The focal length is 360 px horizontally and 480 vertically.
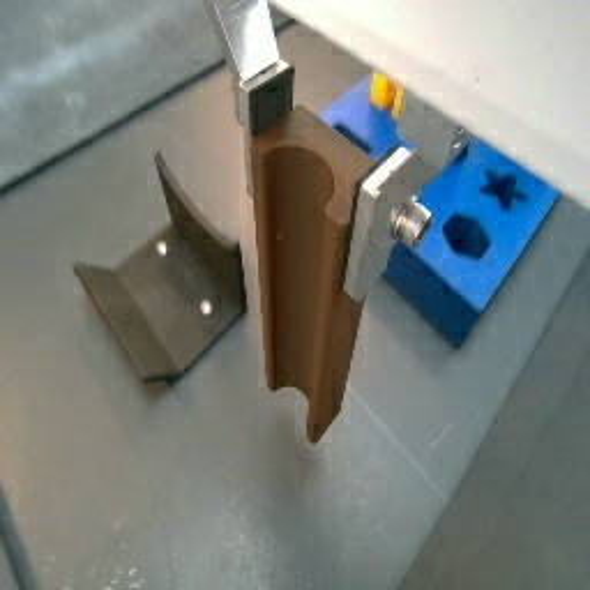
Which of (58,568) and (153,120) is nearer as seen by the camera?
(58,568)

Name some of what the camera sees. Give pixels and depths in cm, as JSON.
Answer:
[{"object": "thick square blue board", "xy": [473, 231], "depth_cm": 34.2}, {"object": "curved notch", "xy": [157, 296], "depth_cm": 34.8}]

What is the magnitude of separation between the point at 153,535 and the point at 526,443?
281 mm

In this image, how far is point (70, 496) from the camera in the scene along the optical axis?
0.28 m

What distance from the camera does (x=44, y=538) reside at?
26.2 cm

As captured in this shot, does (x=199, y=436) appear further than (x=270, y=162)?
Yes

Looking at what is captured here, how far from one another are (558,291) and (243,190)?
34.5 cm

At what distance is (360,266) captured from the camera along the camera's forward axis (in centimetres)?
11.7

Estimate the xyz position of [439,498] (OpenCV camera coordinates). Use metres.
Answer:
(0.116, 0.117, 0.276)

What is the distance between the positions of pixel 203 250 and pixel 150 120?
22.0 centimetres

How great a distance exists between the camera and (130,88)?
0.48m

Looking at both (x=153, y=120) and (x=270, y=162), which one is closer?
(x=270, y=162)

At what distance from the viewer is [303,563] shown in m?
0.26

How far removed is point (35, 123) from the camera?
428 millimetres

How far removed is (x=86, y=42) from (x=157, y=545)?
0.45m

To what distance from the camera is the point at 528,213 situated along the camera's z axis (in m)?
0.34

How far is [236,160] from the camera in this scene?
1.468 feet

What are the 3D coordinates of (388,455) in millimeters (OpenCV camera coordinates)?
(81, 96, 291)
